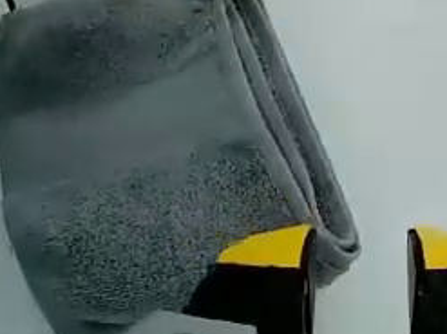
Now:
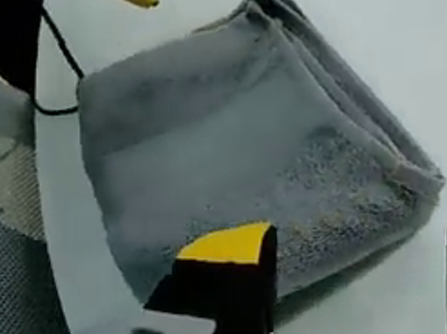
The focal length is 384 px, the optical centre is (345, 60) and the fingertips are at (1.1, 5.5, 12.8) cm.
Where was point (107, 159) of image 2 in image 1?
[13, 121]
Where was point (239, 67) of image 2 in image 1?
[168, 44]
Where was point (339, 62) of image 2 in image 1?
[282, 65]
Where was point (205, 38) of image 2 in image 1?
out of view
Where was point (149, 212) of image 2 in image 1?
[44, 192]
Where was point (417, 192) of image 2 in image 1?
[321, 263]
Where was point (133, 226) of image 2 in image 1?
[26, 203]
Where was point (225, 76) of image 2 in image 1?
[151, 51]
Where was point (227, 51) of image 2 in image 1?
[161, 17]
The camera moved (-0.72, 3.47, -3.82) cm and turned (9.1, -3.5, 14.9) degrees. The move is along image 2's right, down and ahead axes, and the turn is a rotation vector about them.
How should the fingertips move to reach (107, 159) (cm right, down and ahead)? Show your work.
Same point in image 1: (13, 121)
Lens distortion: too large to triangulate
Depth by eye ≈ 18.6 cm
Right of the camera ≈ -13.8 cm
Down from the camera ≈ 5.8 cm
From the fingertips = (right, down, depth) - fingertips = (-13.8, 5.8, 18.6) - (1.1, 5.5, 12.8) = (-14.9, 0.3, 5.8) cm
Between the fingers? no
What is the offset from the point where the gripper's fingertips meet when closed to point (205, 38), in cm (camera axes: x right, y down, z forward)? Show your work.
Same point in image 1: out of view, so can't triangulate
Depth by eye ≈ 24.5 cm
Right of the camera ≈ -9.4 cm
Down from the camera ≈ -1.5 cm
From the fingertips = (right, down, depth) - fingertips = (-9.4, -1.5, 24.5) - (1.1, 5.5, 12.8) = (-10.5, -7.0, 11.7) cm
Between the fingers? no
